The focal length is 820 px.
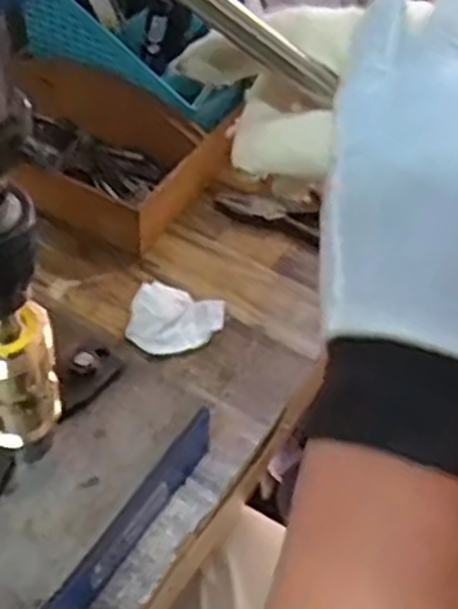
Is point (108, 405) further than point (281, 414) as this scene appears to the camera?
No

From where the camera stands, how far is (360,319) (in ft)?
0.89

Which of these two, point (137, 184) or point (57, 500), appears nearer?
point (57, 500)

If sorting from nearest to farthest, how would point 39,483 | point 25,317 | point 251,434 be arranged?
point 25,317, point 39,483, point 251,434

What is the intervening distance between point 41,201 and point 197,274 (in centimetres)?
13.2

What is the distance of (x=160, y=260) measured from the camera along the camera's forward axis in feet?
2.03

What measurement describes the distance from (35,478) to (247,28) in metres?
0.26

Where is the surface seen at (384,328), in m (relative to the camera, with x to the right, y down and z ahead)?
(0.050, 0.008, 0.265)

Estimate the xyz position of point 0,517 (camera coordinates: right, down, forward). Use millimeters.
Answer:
(-114, 106, 424)

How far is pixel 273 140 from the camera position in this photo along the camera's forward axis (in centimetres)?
33.3

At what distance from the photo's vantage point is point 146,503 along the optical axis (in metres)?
0.46

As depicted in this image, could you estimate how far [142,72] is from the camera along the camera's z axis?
2.046 feet

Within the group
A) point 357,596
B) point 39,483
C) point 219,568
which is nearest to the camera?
point 357,596

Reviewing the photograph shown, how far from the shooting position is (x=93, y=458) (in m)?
0.45

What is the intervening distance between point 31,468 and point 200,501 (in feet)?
0.34

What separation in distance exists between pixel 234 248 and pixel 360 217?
35.1cm

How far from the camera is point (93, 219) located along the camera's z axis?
609 mm

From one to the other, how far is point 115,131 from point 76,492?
12.87 inches

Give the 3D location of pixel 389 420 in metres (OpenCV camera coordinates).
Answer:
(0.050, 0.036, 0.254)

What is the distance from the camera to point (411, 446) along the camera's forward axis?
251 millimetres

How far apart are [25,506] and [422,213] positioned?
10.63 inches

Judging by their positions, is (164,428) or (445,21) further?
(164,428)

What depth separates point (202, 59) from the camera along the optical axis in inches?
13.84
